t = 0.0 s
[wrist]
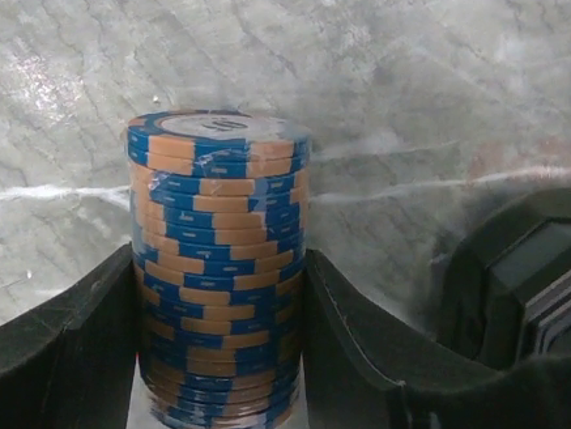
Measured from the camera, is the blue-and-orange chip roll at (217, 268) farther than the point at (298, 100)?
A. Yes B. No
B
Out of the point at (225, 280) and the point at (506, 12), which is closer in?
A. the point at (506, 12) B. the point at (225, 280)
B
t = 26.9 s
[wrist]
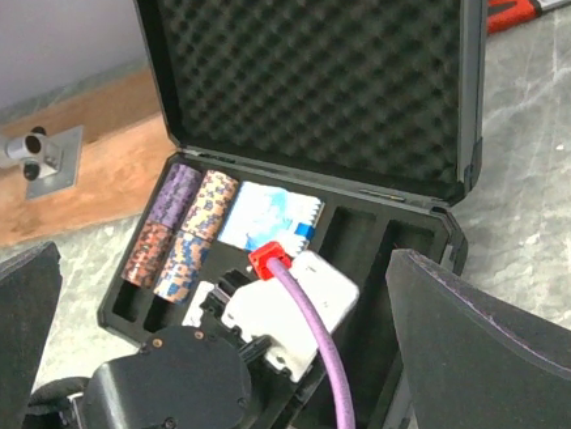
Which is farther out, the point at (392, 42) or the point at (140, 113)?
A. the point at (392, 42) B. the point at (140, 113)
B
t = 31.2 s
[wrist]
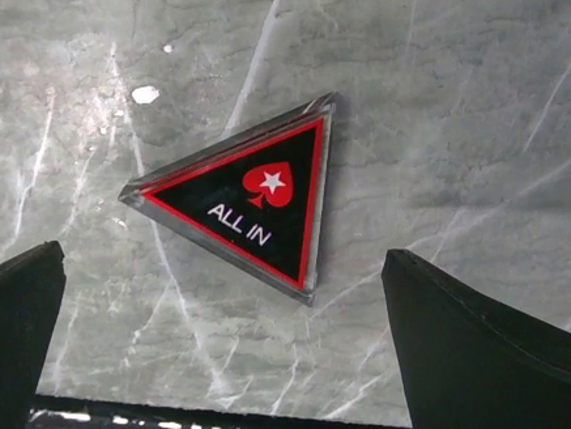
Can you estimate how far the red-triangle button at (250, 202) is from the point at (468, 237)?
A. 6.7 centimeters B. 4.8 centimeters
A
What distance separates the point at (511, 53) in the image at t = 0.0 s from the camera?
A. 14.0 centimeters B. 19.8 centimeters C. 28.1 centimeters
A
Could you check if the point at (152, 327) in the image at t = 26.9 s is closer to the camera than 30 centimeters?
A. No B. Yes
A
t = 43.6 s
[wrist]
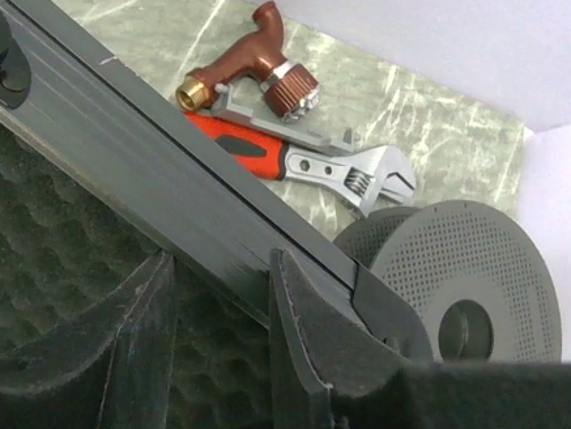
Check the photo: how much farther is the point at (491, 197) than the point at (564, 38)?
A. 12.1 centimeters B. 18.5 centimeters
A
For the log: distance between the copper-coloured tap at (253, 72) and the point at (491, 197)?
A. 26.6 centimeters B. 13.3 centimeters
A
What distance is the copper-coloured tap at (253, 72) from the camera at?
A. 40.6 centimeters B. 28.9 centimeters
A
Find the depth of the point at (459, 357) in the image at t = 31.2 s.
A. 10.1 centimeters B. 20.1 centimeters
A
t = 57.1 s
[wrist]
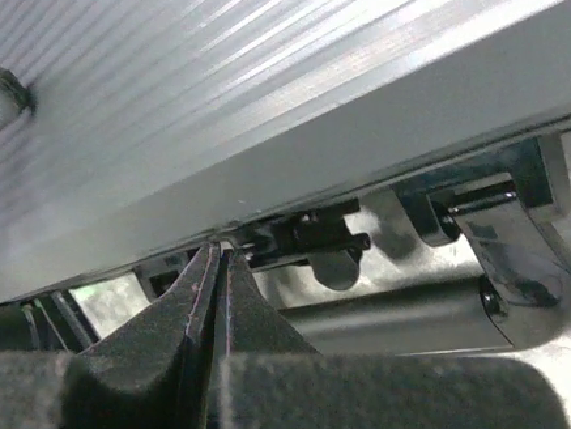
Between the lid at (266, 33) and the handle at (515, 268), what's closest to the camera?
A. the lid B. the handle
A
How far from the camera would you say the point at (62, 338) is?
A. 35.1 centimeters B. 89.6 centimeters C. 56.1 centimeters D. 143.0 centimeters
A
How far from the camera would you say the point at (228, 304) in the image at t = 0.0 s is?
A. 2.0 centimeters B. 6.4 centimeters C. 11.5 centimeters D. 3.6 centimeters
C
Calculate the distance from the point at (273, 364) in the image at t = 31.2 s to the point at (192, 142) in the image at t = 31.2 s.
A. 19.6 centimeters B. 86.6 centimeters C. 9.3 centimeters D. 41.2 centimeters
C
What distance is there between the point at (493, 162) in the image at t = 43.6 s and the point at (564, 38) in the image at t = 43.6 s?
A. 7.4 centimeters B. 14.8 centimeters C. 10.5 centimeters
B
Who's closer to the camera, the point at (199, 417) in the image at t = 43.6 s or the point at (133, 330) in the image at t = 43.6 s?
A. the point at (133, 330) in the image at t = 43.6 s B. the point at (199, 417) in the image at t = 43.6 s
A
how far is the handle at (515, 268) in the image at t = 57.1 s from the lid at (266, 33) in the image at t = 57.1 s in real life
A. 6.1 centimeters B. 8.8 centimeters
B
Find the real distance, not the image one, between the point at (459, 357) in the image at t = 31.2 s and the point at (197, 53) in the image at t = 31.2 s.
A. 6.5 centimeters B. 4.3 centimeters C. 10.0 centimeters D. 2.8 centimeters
C
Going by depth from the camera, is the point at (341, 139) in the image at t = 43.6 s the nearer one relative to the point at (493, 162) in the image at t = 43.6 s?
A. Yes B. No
A
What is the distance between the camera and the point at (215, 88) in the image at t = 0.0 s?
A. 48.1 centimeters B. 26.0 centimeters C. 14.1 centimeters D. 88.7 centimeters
C
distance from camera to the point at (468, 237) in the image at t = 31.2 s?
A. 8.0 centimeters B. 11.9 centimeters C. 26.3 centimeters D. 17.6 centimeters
D
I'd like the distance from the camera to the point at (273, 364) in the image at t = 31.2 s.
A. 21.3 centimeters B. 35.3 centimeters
A
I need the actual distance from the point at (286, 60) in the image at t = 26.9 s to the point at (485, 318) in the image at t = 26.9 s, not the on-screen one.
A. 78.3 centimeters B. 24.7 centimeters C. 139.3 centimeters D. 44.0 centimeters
D
